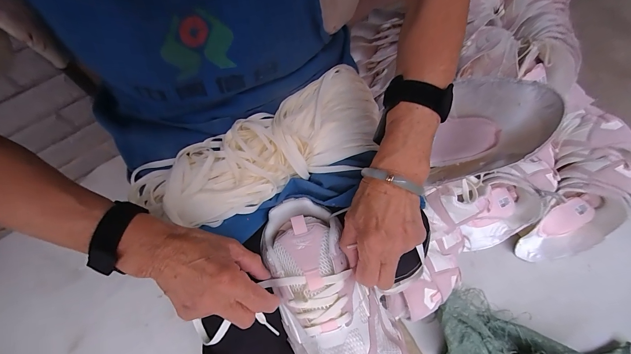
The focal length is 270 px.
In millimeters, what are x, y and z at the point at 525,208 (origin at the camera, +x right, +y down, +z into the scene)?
(514, 77, 670)

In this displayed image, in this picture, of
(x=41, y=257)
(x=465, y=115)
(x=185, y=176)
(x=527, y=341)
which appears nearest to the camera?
(x=185, y=176)

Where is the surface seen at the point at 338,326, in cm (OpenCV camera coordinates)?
(2.3, 15.0, 27.6)

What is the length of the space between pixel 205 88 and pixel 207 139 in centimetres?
7.8

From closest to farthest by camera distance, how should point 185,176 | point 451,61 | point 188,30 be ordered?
point 188,30
point 451,61
point 185,176

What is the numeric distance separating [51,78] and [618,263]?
52.14 inches

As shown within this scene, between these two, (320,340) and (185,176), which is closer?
(320,340)

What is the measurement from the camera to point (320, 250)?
304 mm

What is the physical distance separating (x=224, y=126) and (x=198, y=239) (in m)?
0.15

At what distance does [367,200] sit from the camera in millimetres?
268

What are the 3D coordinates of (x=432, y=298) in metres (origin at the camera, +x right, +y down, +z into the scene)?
(0.213, 0.222, 0.502)

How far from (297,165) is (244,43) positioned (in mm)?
154

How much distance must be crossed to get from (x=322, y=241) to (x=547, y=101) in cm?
29.2

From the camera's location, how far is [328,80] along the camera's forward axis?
0.38 meters

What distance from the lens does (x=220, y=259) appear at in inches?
10.20

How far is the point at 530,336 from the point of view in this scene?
59.7 centimetres

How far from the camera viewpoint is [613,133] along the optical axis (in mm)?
632

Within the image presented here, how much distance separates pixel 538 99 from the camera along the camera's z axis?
312 mm

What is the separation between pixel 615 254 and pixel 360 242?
2.661 ft

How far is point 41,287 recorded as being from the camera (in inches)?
26.06

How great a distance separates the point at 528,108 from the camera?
0.32 metres

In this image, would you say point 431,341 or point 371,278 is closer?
point 371,278

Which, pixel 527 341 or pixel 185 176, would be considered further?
pixel 527 341
